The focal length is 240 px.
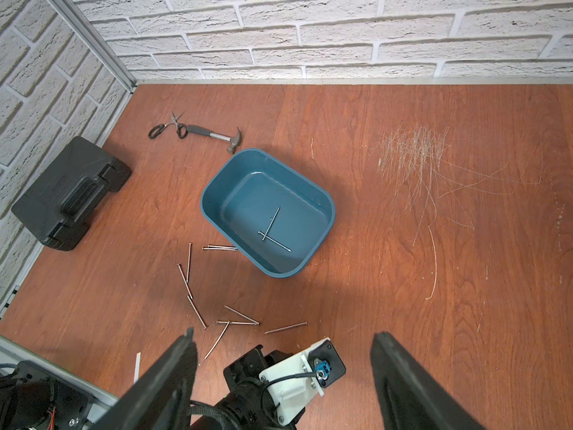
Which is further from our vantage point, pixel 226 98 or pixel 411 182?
pixel 226 98

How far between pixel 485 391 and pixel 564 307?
0.533 feet

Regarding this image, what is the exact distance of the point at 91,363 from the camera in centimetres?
45.1

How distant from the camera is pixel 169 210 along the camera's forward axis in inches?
21.39

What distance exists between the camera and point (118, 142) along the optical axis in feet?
2.167

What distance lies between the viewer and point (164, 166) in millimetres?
597

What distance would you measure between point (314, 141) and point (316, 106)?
9.9 cm

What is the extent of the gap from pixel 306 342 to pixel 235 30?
63.6 cm

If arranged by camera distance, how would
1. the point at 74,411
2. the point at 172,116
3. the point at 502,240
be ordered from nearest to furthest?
1. the point at 502,240
2. the point at 74,411
3. the point at 172,116

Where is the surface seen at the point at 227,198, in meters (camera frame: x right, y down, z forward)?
(-0.127, -0.034, 0.519)

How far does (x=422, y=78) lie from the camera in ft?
1.767

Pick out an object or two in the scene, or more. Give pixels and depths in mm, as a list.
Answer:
- storage box [258, 186]: 518 mm
- desktop [399, 279]: 400 mm
- nails [285, 328]: 404 mm

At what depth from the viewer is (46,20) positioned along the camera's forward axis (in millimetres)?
606

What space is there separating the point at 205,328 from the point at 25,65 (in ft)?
2.455

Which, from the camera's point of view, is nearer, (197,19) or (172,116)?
(197,19)

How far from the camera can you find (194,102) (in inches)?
26.29

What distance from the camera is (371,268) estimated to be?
0.414 meters

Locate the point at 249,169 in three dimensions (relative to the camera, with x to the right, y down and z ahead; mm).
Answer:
(-82, -92, 523)
